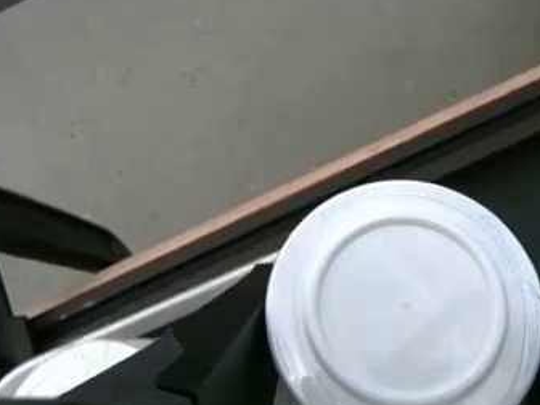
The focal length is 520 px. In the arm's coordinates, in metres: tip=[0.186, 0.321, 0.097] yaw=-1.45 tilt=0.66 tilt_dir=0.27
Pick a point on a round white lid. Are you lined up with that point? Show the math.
Round white lid: at (407, 314)
Spot straight below the gripper: (392, 299)
Error right in the picture ~ 0.002 m
Error up in the picture ~ -0.006 m
Picture right, in the arm's axes = (cos(yaw), sin(yaw)) = (cos(-1.45), sin(-1.45)) = (0.121, -0.993)
Picture up, in the arm's axes = (-sin(yaw), cos(yaw)) = (0.993, 0.121)
Move = error right * picture right + error up * picture up = 0.002 * (0.121, -0.993) + (-0.006) * (0.993, 0.121) = (-0.006, -0.003) m
New position = tip + move = (0.186, 0.321) + (-0.006, -0.003) = (0.180, 0.318) m
Distance to move = sqrt((-0.006)**2 + (-0.003)**2) = 0.007 m
Lined up (within 0.02 m)? 0.007 < 0.02, so yes
